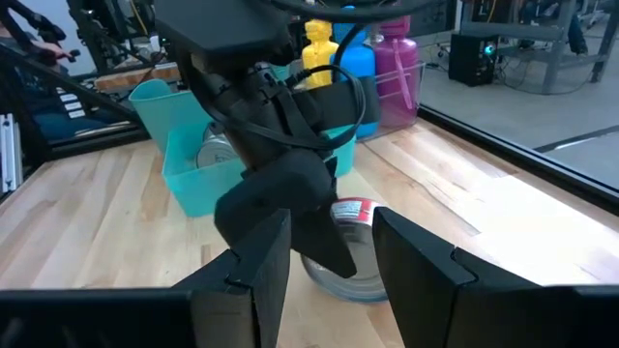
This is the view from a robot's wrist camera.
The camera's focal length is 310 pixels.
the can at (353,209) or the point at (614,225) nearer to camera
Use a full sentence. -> Comparing the can at (353,209) with the point at (614,225), the nearer to the camera is the can at (353,209).
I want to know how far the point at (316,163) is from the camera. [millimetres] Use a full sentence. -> Looking through the camera, the point at (316,163) is about 159 millimetres away.
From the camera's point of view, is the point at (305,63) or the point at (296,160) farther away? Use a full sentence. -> Between the point at (305,63) and the point at (296,160), the one that lies farther from the camera is the point at (305,63).
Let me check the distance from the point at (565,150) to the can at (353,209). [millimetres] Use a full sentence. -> In the real scene, the point at (565,150) and the can at (353,209) are separated by 2326 millimetres, point to point.
